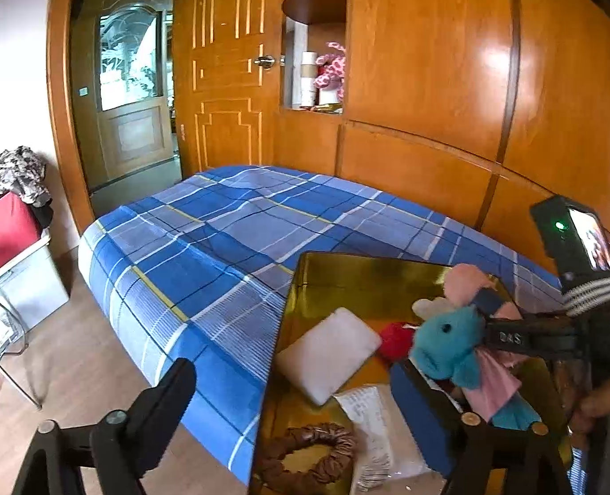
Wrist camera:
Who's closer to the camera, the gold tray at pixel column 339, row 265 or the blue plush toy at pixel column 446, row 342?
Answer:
the blue plush toy
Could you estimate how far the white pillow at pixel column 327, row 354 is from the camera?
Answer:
about 22.8 centimetres
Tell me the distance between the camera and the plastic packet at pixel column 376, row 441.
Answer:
about 15.1 centimetres
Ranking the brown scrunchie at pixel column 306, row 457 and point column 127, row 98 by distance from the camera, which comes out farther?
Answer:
point column 127, row 98
